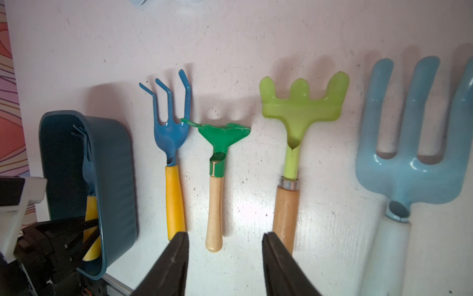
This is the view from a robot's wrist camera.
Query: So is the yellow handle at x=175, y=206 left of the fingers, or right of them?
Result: Left, judging by the image.
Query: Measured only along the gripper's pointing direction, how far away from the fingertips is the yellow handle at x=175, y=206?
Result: 4.4 inches forward.
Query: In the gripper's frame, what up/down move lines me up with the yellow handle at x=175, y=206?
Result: It's 3.4 inches down.
